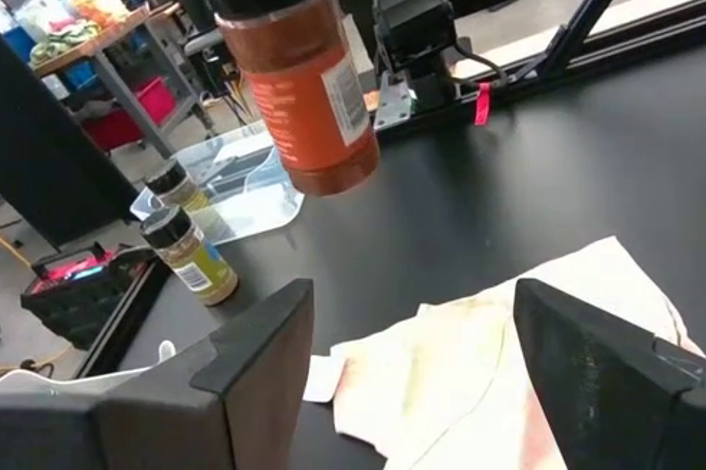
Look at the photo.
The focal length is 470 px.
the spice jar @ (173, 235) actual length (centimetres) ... 11.0
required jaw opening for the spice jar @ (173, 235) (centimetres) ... 4.0
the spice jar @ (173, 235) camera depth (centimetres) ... 43.2
